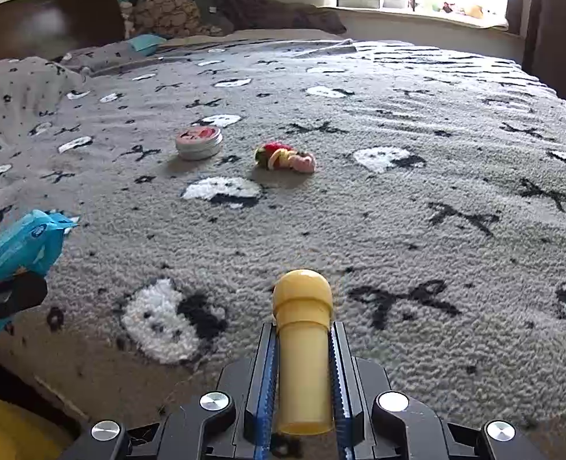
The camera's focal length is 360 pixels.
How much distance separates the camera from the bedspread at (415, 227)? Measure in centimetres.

33.2 centimeters

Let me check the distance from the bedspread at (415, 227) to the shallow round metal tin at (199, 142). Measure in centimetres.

31.0 centimeters

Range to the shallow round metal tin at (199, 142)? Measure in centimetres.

47.9 centimeters

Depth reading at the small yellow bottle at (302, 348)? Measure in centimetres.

10.5 centimeters

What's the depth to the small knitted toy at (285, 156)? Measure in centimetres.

43.5 centimeters

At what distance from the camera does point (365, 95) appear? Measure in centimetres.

65.5 centimeters

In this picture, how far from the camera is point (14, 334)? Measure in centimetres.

30.7 centimeters

